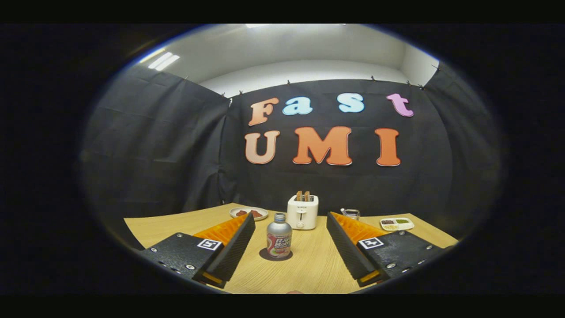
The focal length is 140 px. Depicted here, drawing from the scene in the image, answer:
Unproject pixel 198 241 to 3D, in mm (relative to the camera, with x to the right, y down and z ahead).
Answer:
(-59, 58, 69)

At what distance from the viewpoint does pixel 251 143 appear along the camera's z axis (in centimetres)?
109.2

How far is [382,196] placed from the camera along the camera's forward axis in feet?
2.360

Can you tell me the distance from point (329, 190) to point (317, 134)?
41.0 centimetres

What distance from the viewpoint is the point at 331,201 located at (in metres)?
0.840

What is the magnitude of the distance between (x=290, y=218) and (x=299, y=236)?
105mm

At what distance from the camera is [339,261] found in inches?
12.13

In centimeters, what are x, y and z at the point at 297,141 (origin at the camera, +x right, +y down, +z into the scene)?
(6.9, -17.5, 94.8)

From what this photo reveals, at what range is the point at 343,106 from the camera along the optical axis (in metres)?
0.841

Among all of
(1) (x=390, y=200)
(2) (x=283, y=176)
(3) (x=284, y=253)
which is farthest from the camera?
(2) (x=283, y=176)

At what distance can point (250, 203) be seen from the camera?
1.071 meters

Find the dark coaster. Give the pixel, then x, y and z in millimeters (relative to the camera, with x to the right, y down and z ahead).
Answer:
(285, 259), at (-6, 319, 341)

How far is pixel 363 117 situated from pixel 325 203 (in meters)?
0.675

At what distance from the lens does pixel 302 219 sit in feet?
1.861

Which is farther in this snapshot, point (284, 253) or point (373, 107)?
point (373, 107)

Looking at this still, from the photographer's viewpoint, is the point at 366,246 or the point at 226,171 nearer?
the point at 366,246

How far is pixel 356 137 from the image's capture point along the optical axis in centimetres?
80.3

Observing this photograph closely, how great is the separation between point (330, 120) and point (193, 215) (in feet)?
3.434
